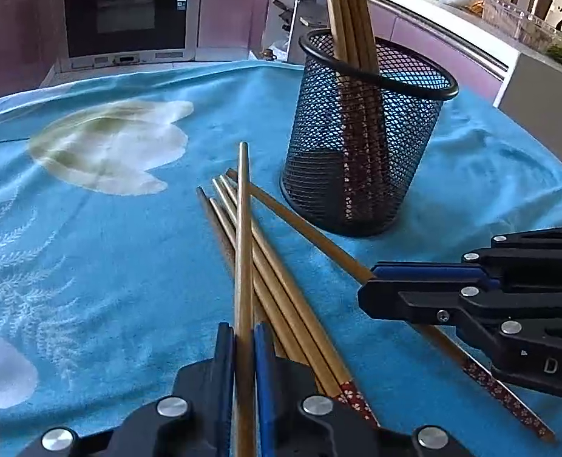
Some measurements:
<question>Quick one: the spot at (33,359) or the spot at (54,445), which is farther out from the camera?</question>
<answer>The spot at (33,359) lies farther out.</answer>
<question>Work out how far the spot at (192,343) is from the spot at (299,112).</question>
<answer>approx 0.135 metres</answer>
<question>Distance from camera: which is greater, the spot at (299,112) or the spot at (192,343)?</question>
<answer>The spot at (299,112) is the farther one.</answer>
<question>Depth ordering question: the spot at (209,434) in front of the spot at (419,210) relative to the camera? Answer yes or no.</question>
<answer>yes</answer>
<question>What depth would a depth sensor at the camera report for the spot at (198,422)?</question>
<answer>Its depth is about 0.075 metres.</answer>
